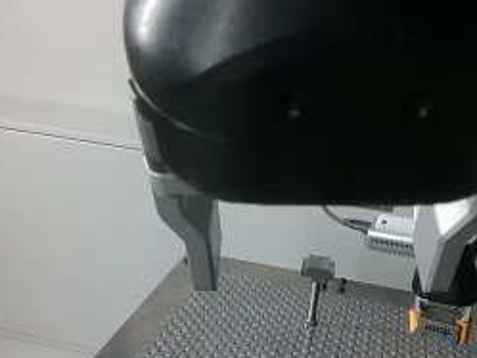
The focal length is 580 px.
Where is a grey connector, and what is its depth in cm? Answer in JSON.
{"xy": [389, 236], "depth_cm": 55.7}
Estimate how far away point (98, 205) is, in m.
1.584
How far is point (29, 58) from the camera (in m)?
1.711
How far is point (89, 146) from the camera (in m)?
1.516
